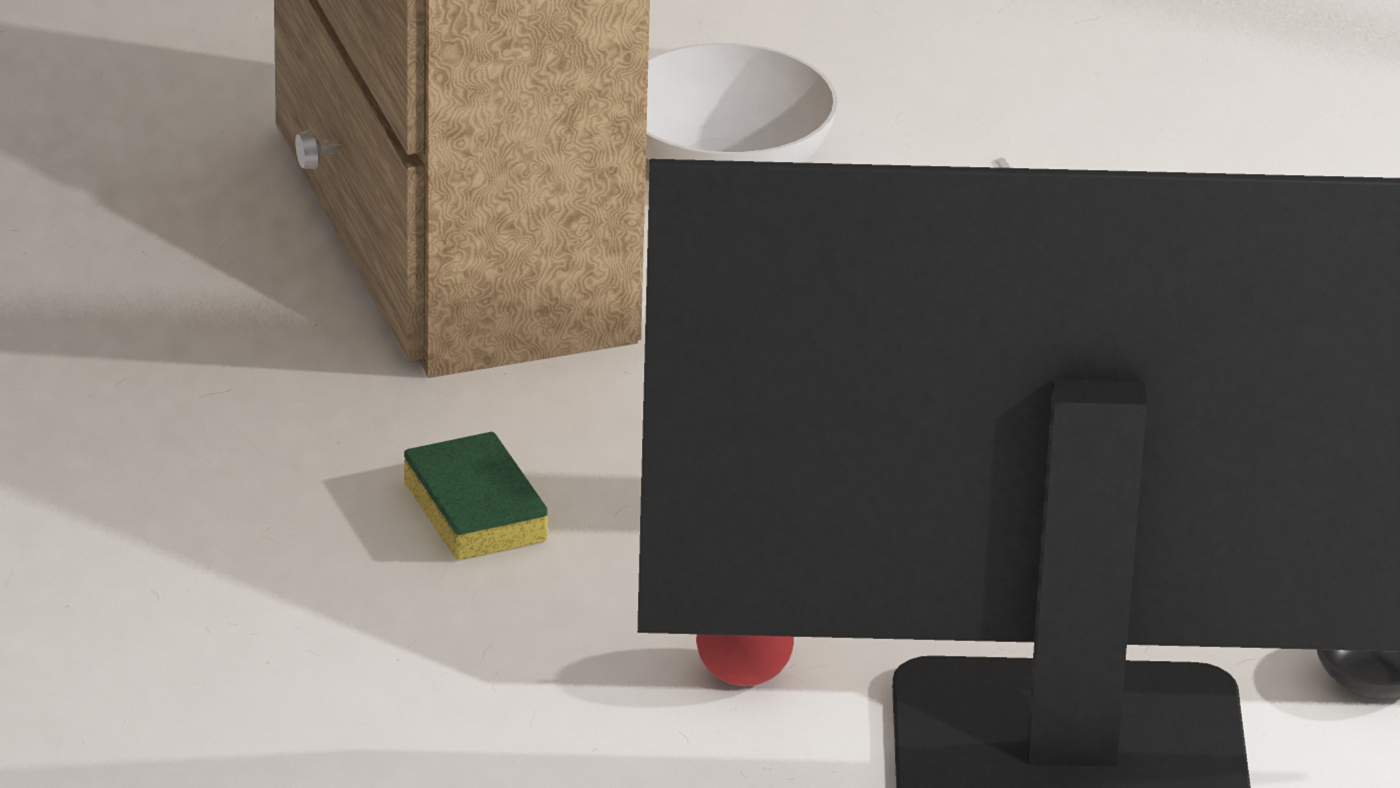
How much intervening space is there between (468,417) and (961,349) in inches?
22.12

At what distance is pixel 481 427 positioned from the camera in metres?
3.950

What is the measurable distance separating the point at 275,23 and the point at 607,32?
0.398 meters

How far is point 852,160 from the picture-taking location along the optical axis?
425.6 cm

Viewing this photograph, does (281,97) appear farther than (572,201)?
Yes

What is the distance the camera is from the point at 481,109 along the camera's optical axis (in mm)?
3895

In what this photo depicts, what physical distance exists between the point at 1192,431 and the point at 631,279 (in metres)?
0.603

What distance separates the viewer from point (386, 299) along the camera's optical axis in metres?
4.027

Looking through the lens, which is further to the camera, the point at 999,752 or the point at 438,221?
the point at 438,221

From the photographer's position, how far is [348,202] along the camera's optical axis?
4.086 metres

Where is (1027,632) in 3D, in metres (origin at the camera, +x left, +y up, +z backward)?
(-0.202, -0.147, -3.609)

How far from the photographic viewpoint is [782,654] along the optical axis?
12.095 feet

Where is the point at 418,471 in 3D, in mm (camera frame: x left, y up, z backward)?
(186, -51, -3856)

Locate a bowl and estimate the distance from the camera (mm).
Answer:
[736, 104], 4285 mm

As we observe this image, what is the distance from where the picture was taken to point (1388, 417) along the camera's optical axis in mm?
3521

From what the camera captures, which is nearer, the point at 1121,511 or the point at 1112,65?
the point at 1121,511

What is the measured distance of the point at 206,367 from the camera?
400.2 centimetres

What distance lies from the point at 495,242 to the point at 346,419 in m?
0.157
